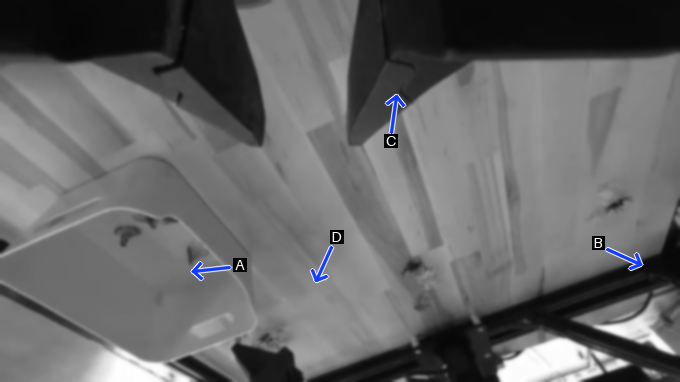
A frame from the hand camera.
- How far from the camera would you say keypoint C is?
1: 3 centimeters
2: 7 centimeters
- 2
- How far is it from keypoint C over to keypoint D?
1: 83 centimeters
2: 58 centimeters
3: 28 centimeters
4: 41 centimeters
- 4
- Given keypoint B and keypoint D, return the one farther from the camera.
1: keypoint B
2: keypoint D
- 1
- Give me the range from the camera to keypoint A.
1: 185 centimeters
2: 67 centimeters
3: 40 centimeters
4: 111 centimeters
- 3
